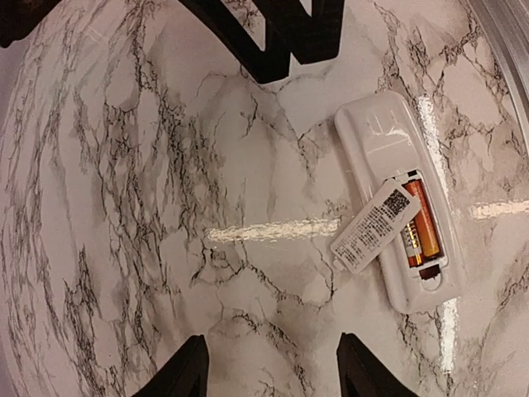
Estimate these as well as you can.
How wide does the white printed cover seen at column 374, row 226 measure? Approximately 0.024 m.
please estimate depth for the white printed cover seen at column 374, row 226 The camera is 0.146 m from the white printed cover seen at column 374, row 226.
